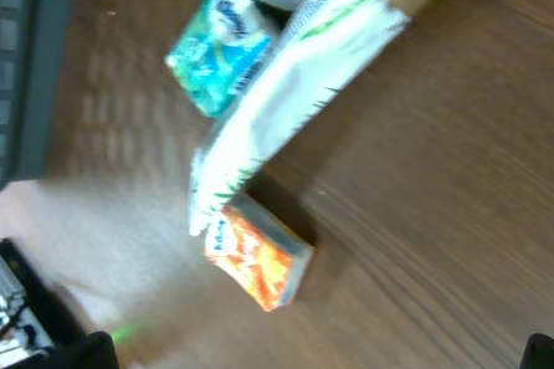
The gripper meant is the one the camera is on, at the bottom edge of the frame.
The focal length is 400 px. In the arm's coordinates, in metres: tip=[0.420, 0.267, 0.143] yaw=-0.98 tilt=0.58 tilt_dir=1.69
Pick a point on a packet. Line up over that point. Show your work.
Packet: at (256, 249)
Spot straight below the gripper: (452, 231)
Gap right in the image ~ -0.117 m
Gap up in the image ~ -0.022 m
Image right, in the arm's axes = (cos(yaw), sin(yaw)) = (cos(-0.98), sin(-0.98)) = (0.557, -0.830)
Image up, in the arm's axes = (-sin(yaw), cos(yaw)) = (0.830, 0.557)
Move = gap right * image right + gap up * image up = -0.117 * (0.557, -0.830) + (-0.022) * (0.830, 0.557) = (-0.083, 0.085) m
New position = tip + move = (0.420, 0.267) + (-0.083, 0.085) = (0.337, 0.352) m
Length of the move = sqrt((-0.083)**2 + 0.085**2) = 0.119 m
Lined up before the move (within 0.02 m)? 0.119 >= 0.02, so no
